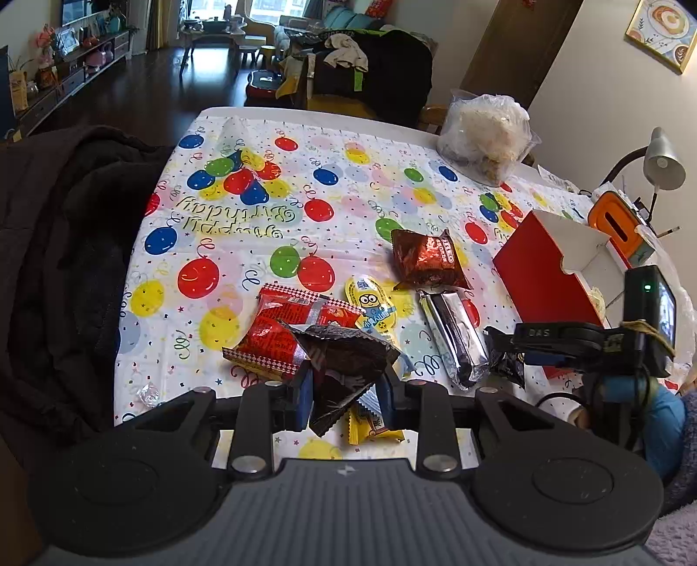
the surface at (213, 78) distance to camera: 2.486 m.
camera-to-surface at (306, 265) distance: 0.366 m.
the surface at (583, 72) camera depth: 0.847 m.
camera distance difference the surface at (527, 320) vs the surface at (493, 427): 0.331 m.
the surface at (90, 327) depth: 0.389 m.
